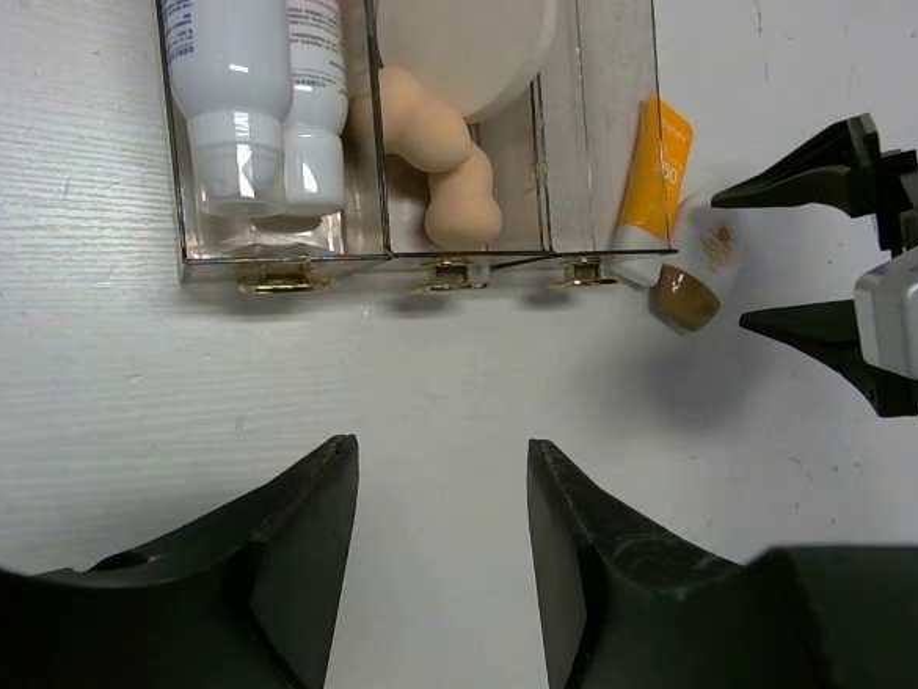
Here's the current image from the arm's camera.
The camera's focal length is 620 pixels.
### Tell me the gap between the fingertips and the beige sponge @ <465, 212>.
(A) 31.9 centimeters
(B) 10.1 centimeters
(C) 5.7 centimeters
(D) 18.0 centimeters
D

### How far do the arm's fingertips sit from the white tube @ <228, 51>?
(A) 31.9 centimeters
(B) 16.3 centimeters
(C) 121.8 centimeters
(D) 62.3 centimeters
B

### The round pale puff @ <476, 54>, left of the hand or right of it?
(A) right
(B) left
A

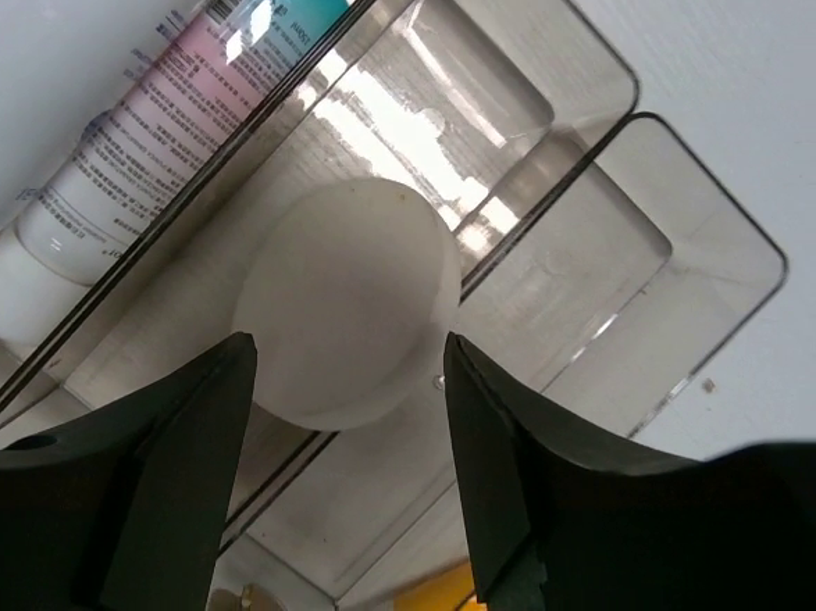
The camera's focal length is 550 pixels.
### Tell me the gap between the fingertips and the small white bottle @ <52, 28>.
(A) 3.5 centimeters
(B) 11.0 centimeters
(C) 6.2 centimeters
B

### How far do the arm's fingertips sit from the round pale puff?
2.2 centimeters

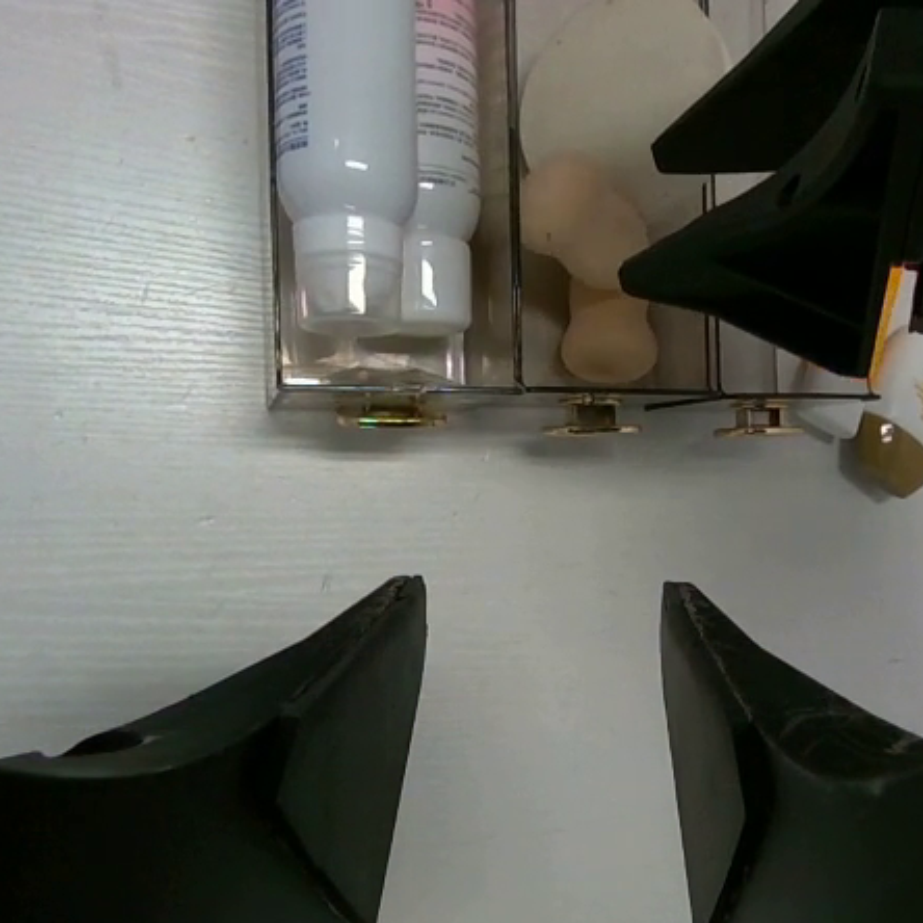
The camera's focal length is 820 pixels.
### Tell me the gap between the fingertips and the round pale puff @ <610, 344>.
(A) 19.2 centimeters
(B) 12.6 centimeters
A

### How far do the arm's fingertips sit from the white tube @ <346, 129>?
(A) 11.2 centimeters
(B) 16.9 centimeters
(C) 7.4 centimeters
(D) 4.9 centimeters
B

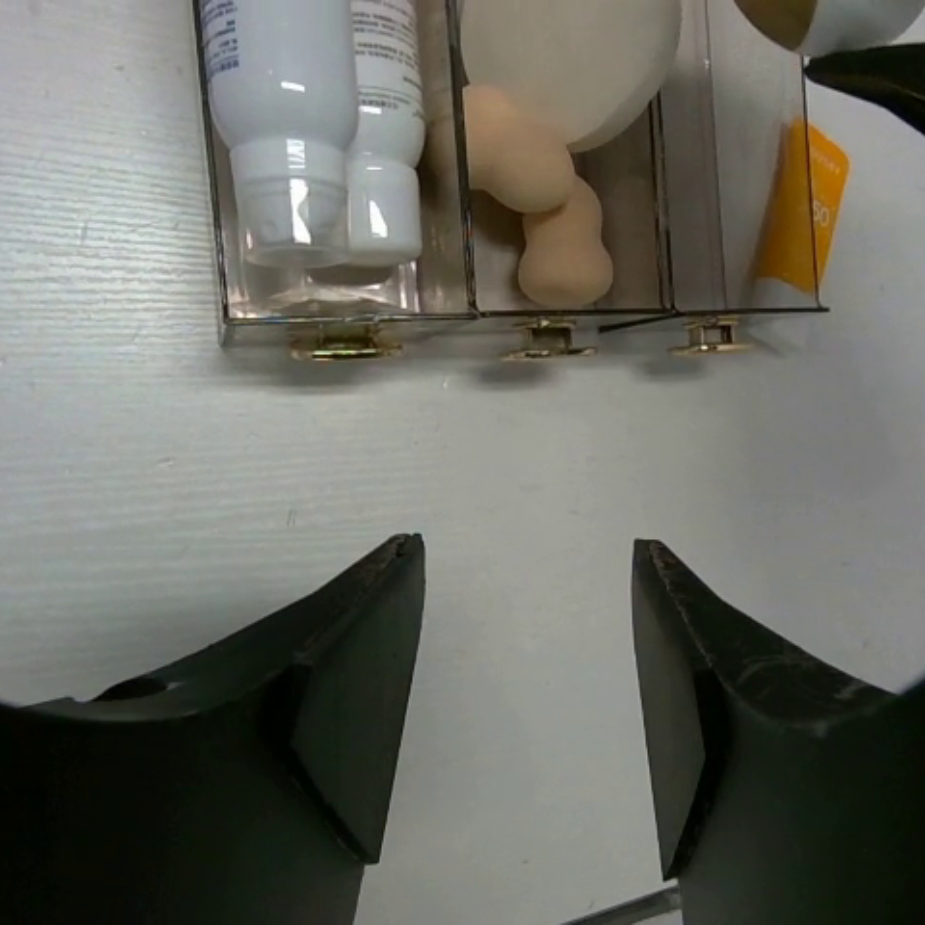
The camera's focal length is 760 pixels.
### Tell me the gap between the fingertips and the white tube @ <278, 56>.
(A) 24.3 centimeters
(B) 16.5 centimeters
(C) 52.8 centimeters
(D) 35.8 centimeters
B

### How far do the arm's fingertips sit from the round pale puff @ <563, 268>?
(A) 17.9 centimeters
(B) 12.7 centimeters
A

